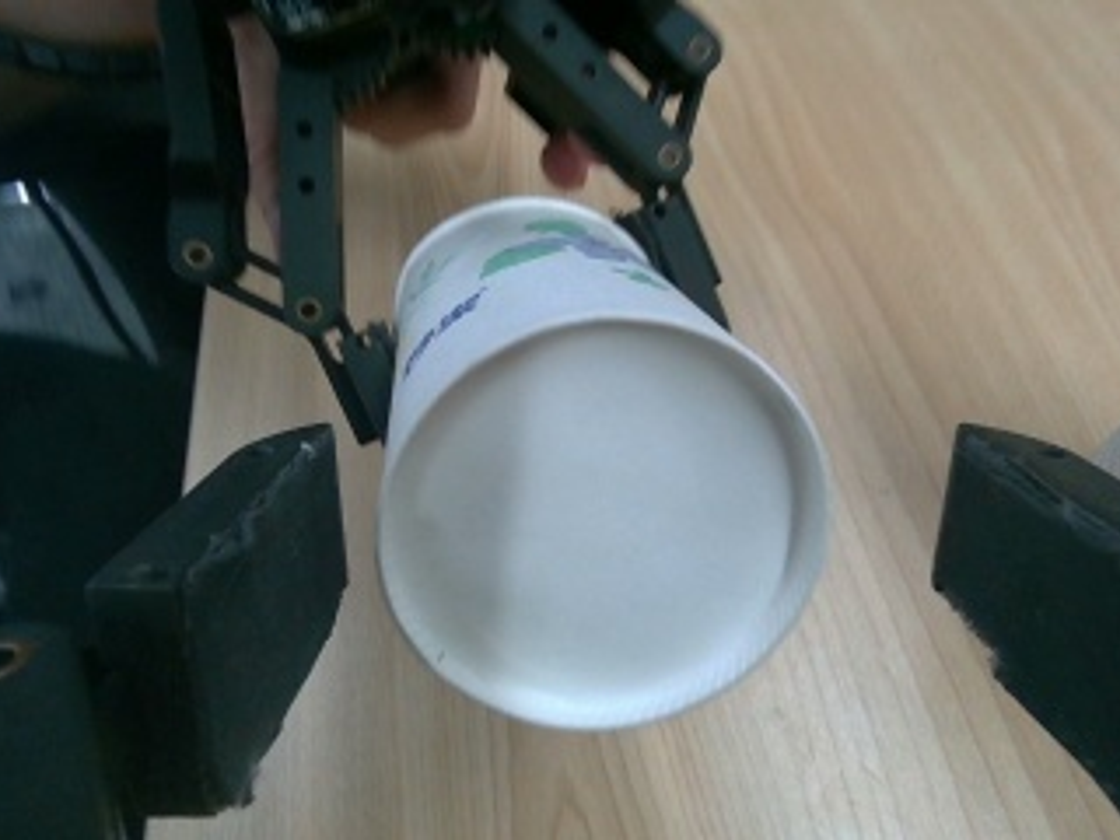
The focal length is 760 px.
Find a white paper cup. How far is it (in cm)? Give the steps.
Pixel: (603, 505)
Endpoints: (386, 463), (824, 463)
Apparent span = 824 - 386 = 438 px
Real span: about 5.2 cm
Depth = focal length * real span / apparent span = 760 * 5.2 / 438 = 9.0 cm
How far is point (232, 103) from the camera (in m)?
0.156
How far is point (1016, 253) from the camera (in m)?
0.271
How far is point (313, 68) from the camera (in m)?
0.143
